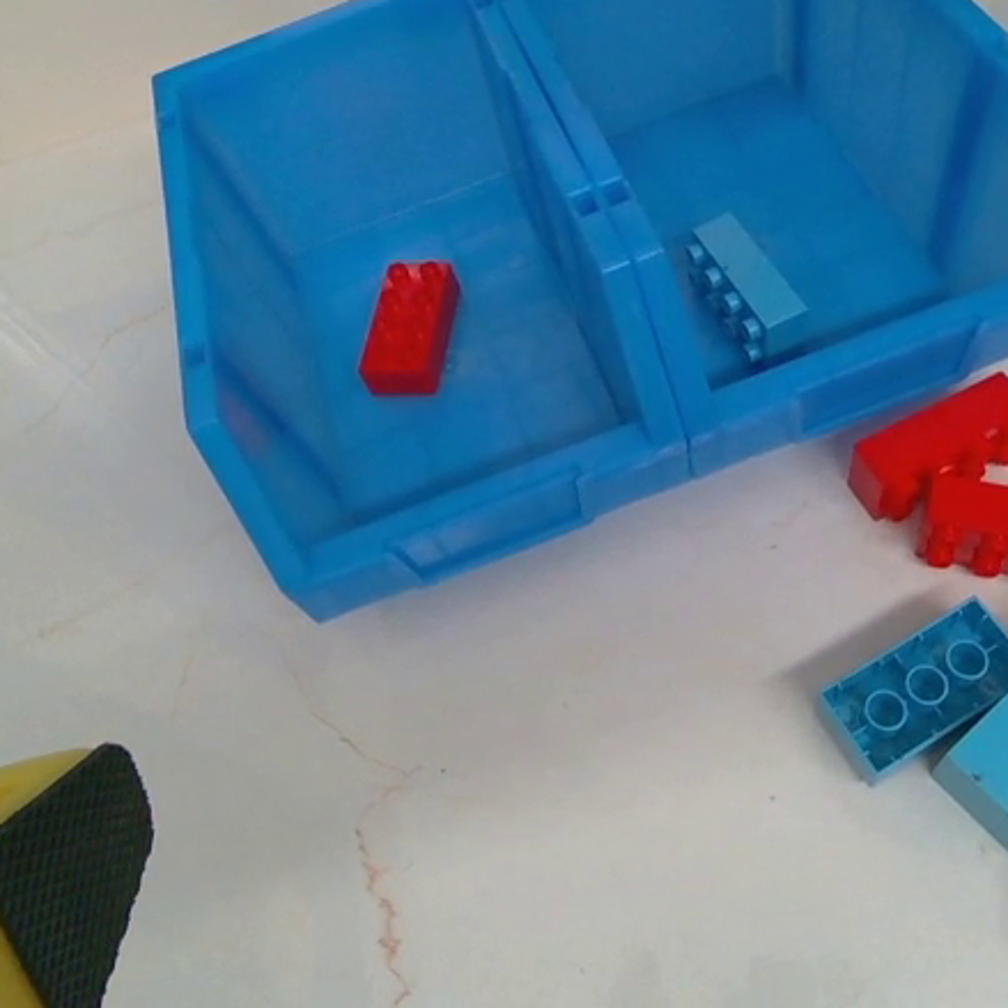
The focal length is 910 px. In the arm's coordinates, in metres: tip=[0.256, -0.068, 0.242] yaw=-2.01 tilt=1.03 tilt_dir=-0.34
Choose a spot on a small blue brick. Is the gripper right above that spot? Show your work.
Small blue brick: at (986, 772)
Going straight down, the gripper lands at: (704, 953)
Error right in the image ≈ 0.088 m
Error up in the image ≈ 0.043 m
Image right, in the arm's axes = (cos(yaw), sin(yaw)) = (cos(-2.01), sin(-2.01)) = (-0.425, -0.905)
Image up, in the arm's axes = (-sin(yaw), cos(yaw)) = (0.905, -0.425)
Move = error right · image right + error up · image up = 0.088 · (-0.425, -0.905) + 0.043 · (0.905, -0.425) = (0.002, -0.098) m
New position = tip + move = (0.256, -0.068) + (0.002, -0.098) = (0.258, -0.166) m
Distance to move = √(0.002² + (-0.098)²) = 0.098 m
Lined up (within 0.02 m)? 0.098 ≥ 0.02, so no
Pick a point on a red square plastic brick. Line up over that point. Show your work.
Red square plastic brick: at (405, 354)
Going straight down, the gripper lands at: (704, 953)
Error right in the image ≈ -0.112 m
Error up in the image ≈ 0.236 m
Image right, in the arm's axes = (cos(yaw), sin(yaw)) = (cos(-2.01), sin(-2.01)) = (-0.425, -0.905)
Image up, in the arm's axes = (-sin(yaw), cos(yaw)) = (0.905, -0.425)
Move = error right · image right + error up · image up = -0.112 · (-0.425, -0.905) + 0.236 · (0.905, -0.425) = (0.261, 0.001) m
New position = tip + move = (0.256, -0.068) + (0.261, 0.001) = (0.517, -0.067) m
Distance to move = √(0.261² + 0.001²) = 0.261 m
Lined up before the move (within 0.02 m)? 0.261 ≥ 0.02, so no
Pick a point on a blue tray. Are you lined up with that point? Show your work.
Blue tray: at (531, 113)
Going straight down, the gripper lands at: (704, 953)
Error right in the image ≈ -0.035 m
Error up in the image ≈ 0.267 m
Image right, in the arm's axes = (cos(yaw), sin(yaw)) = (cos(-2.01), sin(-2.01)) = (-0.425, -0.905)
Image up, in the arm's axes = (-sin(yaw), cos(yaw)) = (0.905, -0.425)
Move = error right · image right + error up · image up = -0.035 · (-0.425, -0.905) + 0.267 · (0.905, -0.425) = (0.257, -0.082) m
New position = tip + move = (0.256, -0.068) + (0.257, -0.082) = (0.513, -0.150) m
Distance to move = √(0.257² + (-0.082)²) = 0.270 m
Lined up (within 0.02 m)? 0.270 ≥ 0.02, so no
